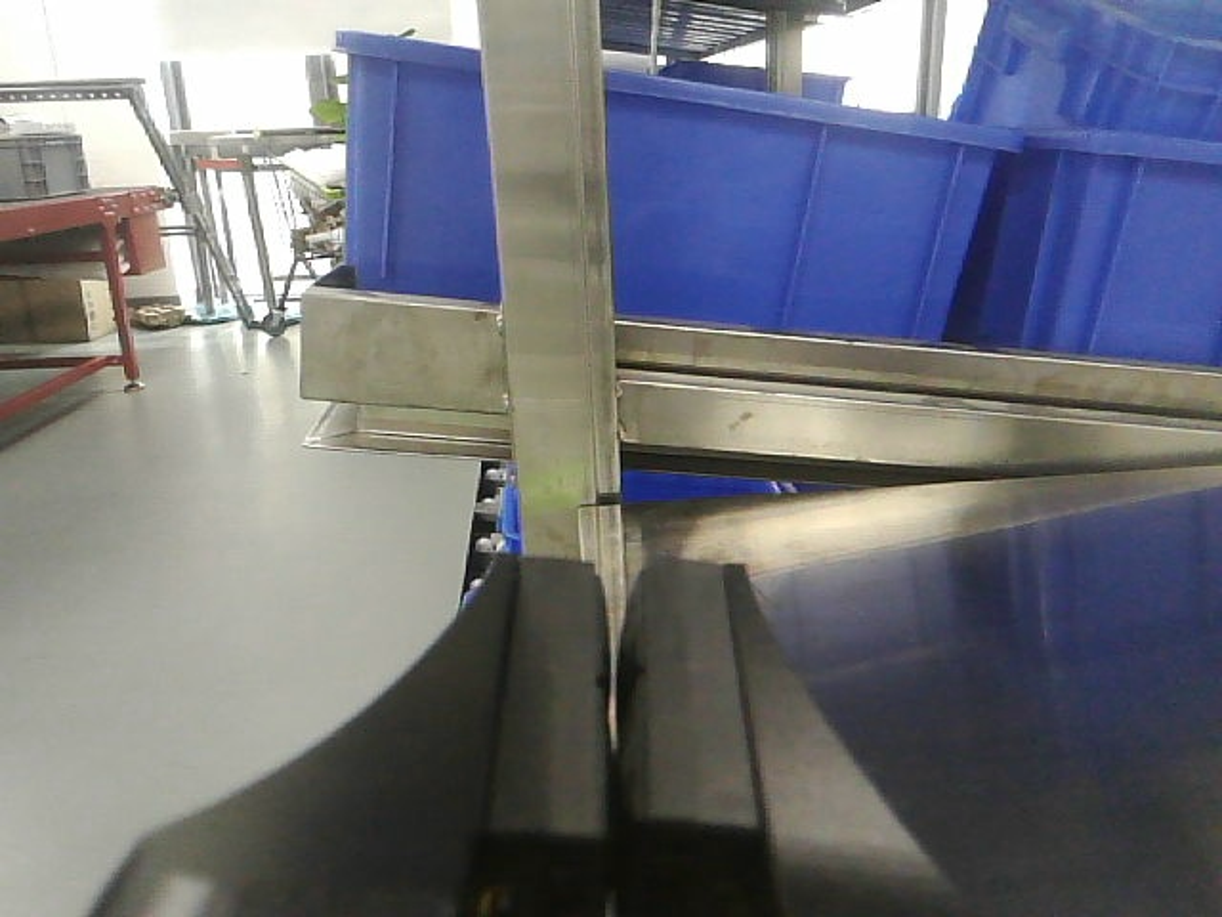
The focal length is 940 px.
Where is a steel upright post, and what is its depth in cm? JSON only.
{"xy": [556, 287], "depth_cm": 51.1}
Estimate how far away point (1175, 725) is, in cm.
33.9
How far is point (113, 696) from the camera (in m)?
1.47
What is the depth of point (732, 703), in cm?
8.6
